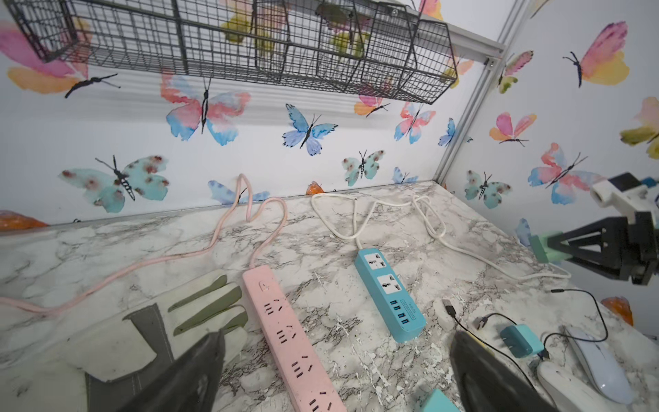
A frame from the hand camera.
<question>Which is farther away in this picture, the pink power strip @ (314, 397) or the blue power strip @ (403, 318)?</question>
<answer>the blue power strip</answer>
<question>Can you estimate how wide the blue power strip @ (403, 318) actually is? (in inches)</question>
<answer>2 inches</answer>
